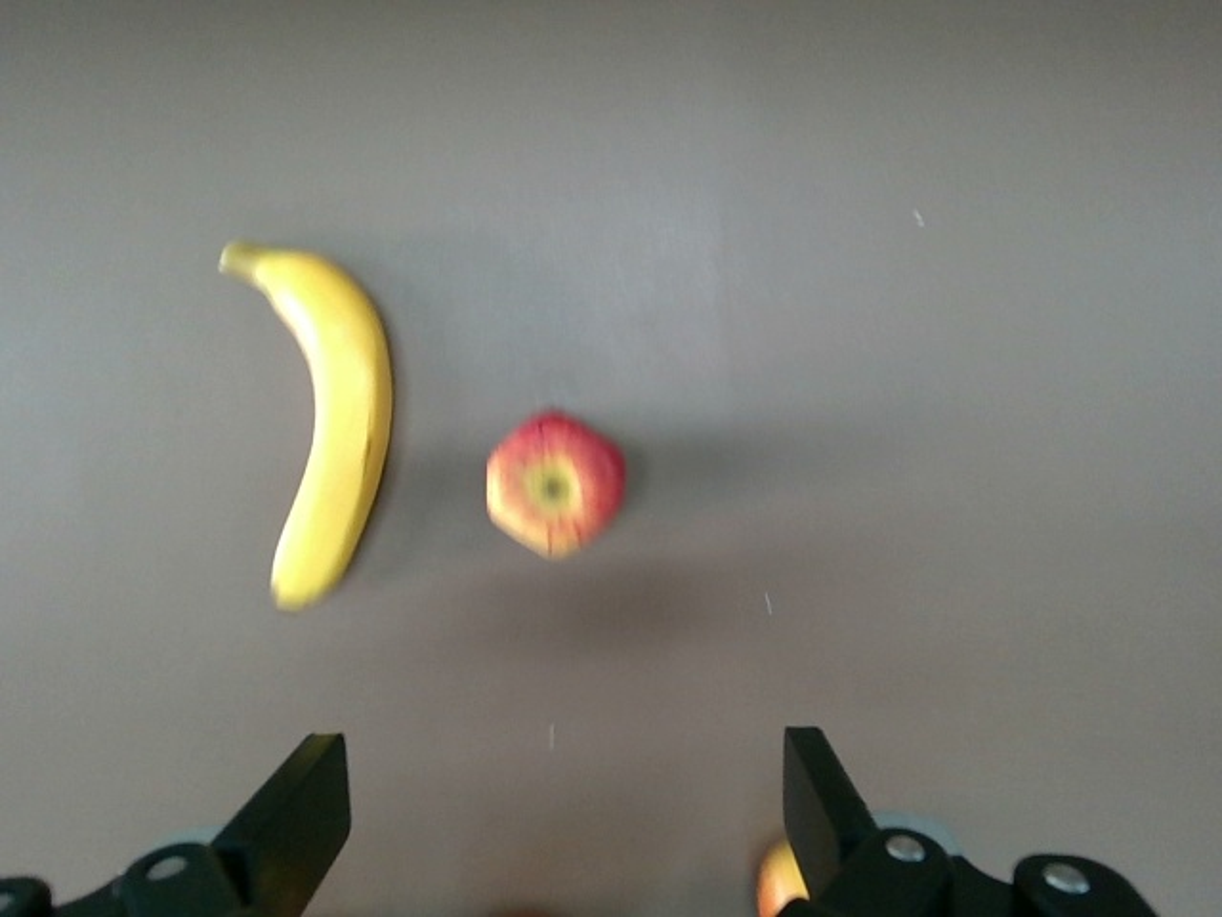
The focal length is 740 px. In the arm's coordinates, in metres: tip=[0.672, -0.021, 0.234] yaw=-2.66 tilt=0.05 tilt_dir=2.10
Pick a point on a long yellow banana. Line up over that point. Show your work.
Long yellow banana: at (335, 426)
Where the gripper would land: (595, 534)
Offset right in the image ≈ -0.130 m
Offset up in the image ≈ 0.054 m
Image right, in the arm's axes = (cos(yaw), sin(yaw)) = (cos(-2.66), sin(-2.66)) = (-0.886, -0.463)
Image up, in the arm's axes = (-sin(yaw), cos(yaw)) = (0.463, -0.886)
Move = offset right * image right + offset up * image up = -0.130 * (-0.886, -0.463) + 0.054 * (0.463, -0.886) = (0.140, 0.012) m
New position = tip + move = (0.672, -0.021) + (0.140, 0.012) = (0.812, -0.009) m
Distance to move = sqrt(0.140^2 + 0.012^2) = 0.141 m
Lined up before moving (within 0.02 m)? 0.141 >= 0.02, so no
